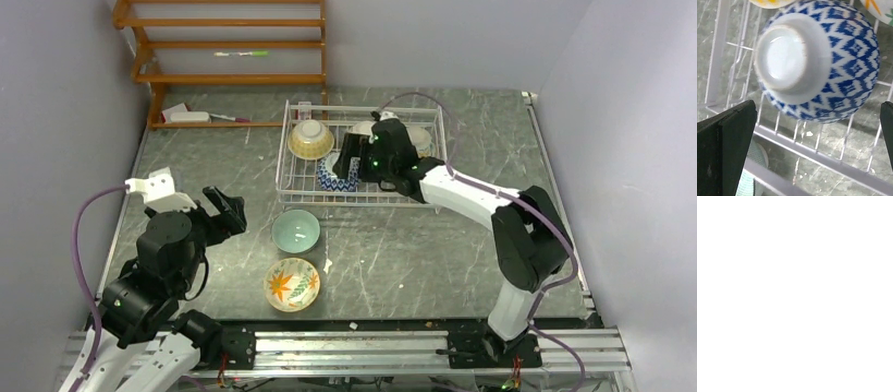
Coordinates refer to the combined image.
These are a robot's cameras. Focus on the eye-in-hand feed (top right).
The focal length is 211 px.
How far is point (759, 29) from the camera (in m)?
0.296
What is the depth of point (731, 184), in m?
0.111
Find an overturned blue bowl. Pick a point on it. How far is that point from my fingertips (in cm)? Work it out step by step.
Where the fingertips would meet: pixel (821, 103), depth ≈ 14.9 cm
Overturned blue bowl: pixel (827, 54), depth ≈ 14.5 cm
Ahead = object depth − fingertip depth = 14.5 − 14.9 = -0.4 cm
Right of the fingertips ≈ 0.4 cm
Down from the fingertips ≈ -3.4 cm
Total distance = √(ahead² + right² + down²) = √((-0.4)² + 0.4² + (-3.4)²) = 3.4 cm
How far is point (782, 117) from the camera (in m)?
0.284
